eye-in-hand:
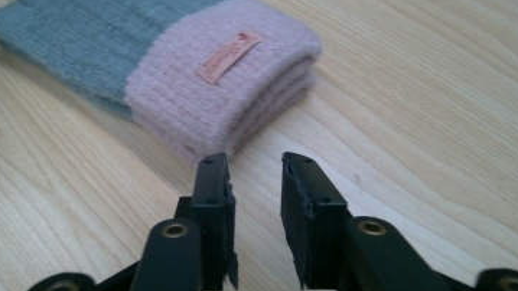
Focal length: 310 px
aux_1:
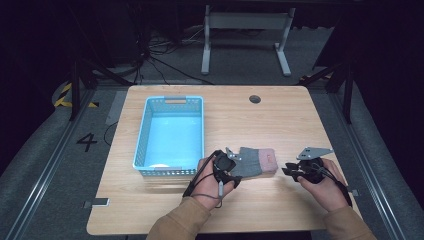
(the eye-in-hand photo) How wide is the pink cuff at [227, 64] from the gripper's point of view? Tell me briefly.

The real width of the pink cuff at [227, 64] is roughly 0.083 meters.

